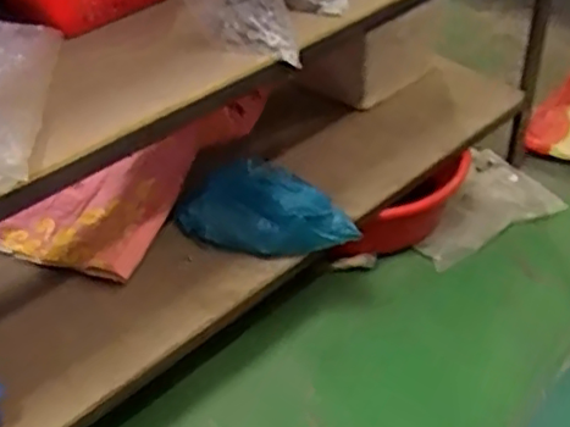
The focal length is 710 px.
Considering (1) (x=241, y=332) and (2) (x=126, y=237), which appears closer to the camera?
(2) (x=126, y=237)

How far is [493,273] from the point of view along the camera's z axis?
1373 mm

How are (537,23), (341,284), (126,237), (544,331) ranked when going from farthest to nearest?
1. (537,23)
2. (341,284)
3. (544,331)
4. (126,237)

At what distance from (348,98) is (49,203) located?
2.140ft

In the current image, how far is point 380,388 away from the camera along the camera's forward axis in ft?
4.072

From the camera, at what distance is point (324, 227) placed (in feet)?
3.746

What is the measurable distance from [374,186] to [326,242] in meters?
0.252

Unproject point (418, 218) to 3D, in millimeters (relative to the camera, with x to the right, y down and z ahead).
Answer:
(247, 10, 1334)

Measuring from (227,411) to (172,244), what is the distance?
30.1 cm

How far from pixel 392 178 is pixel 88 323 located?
2.015 ft

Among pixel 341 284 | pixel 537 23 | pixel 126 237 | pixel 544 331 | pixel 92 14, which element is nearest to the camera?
pixel 92 14

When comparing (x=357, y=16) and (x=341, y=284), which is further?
(x=341, y=284)

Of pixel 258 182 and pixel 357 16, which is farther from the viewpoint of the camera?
pixel 258 182

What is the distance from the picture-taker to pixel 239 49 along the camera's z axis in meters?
0.958

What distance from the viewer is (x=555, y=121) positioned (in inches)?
69.74

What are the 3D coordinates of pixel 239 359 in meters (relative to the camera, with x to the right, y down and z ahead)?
(-0.083, 0.267, 1.304)

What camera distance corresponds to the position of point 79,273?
115.5 centimetres

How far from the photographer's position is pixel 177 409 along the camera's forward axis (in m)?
1.219

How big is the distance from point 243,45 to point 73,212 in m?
0.492

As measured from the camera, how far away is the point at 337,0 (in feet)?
3.273

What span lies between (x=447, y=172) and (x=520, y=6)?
89.6cm

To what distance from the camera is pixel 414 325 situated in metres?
1.317

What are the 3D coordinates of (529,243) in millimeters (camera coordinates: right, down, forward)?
(490, 60, 1450)
